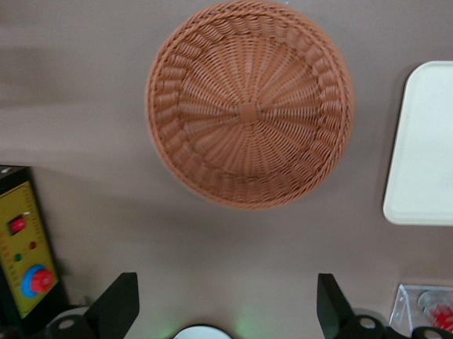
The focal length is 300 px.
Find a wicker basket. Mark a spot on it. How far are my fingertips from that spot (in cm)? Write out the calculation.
Where the fingertips would meet: pixel (230, 277), depth: about 16.3 cm
Wicker basket: pixel (249, 91), depth: about 45.4 cm
Ahead = object depth - fingertip depth = 45.4 - 16.3 = 29.1 cm
Right of the fingertips: about 0.7 cm
Down from the fingertips: about -18.4 cm
Distance = sqrt(ahead^2 + right^2 + down^2) = sqrt(29.1^2 + 0.7^2 + (-18.4)^2) = 34.4 cm
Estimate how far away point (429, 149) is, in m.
0.483
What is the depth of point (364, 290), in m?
0.605
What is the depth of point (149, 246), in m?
0.596
